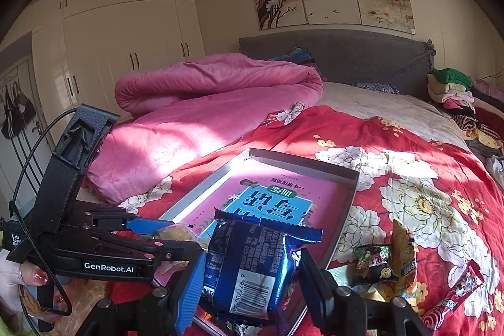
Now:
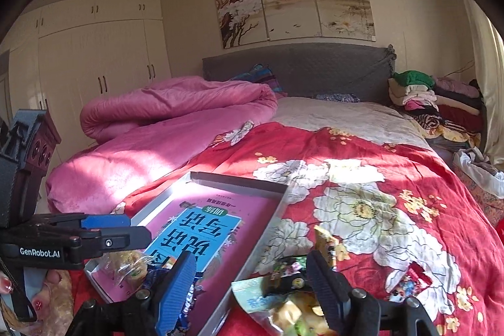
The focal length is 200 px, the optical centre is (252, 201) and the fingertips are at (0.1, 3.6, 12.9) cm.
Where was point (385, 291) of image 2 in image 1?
[448, 286]
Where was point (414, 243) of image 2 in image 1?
[468, 243]
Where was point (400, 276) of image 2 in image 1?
[459, 272]
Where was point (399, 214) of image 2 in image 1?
[454, 212]
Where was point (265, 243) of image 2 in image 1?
[342, 229]
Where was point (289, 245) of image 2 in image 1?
[364, 233]
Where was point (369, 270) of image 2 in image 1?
[435, 264]
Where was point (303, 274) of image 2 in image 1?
[389, 264]
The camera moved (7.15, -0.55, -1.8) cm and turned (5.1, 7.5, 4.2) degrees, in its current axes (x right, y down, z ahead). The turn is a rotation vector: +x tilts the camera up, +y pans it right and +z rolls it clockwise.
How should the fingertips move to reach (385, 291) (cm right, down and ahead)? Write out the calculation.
Match in image 1: (448, 286)
Lens distortion: too large to triangulate
Depth by eye ≈ 17.1 cm
Right of the camera ≈ 15.1 cm
Down from the camera ≈ 10.2 cm
Offset = (right, down, depth) - fingertips = (15.1, 10.2, 17.1) - (0.1, 3.6, 12.9) = (15.0, 6.6, 4.2) cm
Between the fingers? no
